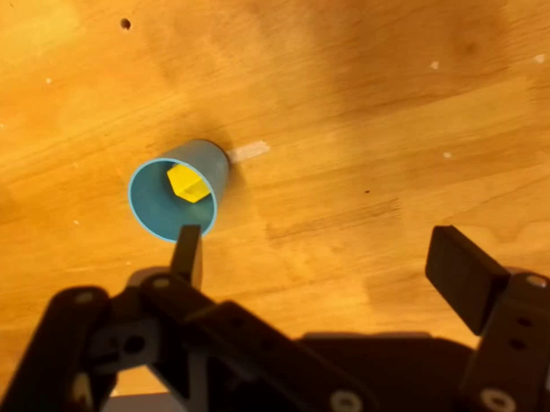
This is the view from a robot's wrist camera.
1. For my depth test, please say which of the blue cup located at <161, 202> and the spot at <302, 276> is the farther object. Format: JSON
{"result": "spot at <302, 276>"}
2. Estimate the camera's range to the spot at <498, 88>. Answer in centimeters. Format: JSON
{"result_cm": 34.8}
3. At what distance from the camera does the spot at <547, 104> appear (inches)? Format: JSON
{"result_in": 13.7}
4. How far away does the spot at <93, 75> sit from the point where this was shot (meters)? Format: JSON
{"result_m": 0.396}
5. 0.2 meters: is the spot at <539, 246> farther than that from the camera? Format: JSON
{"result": true}
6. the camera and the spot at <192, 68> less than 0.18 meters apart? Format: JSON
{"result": false}
